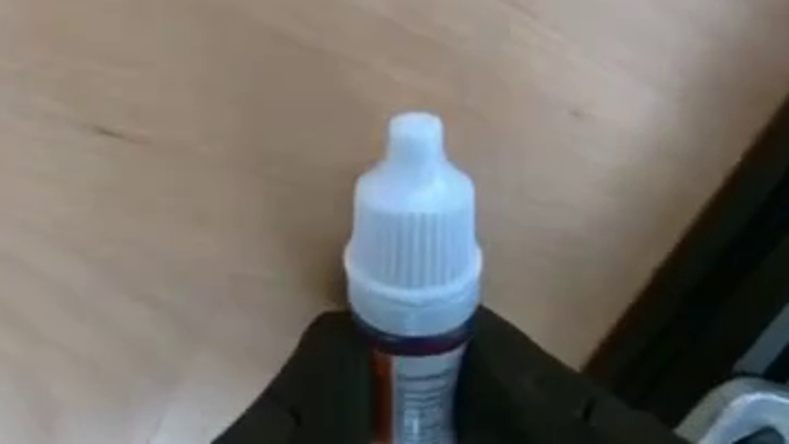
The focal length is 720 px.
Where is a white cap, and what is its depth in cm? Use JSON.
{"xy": [414, 252], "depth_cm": 8.8}
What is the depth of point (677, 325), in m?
0.109
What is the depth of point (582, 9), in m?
0.085
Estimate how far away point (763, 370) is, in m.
0.107
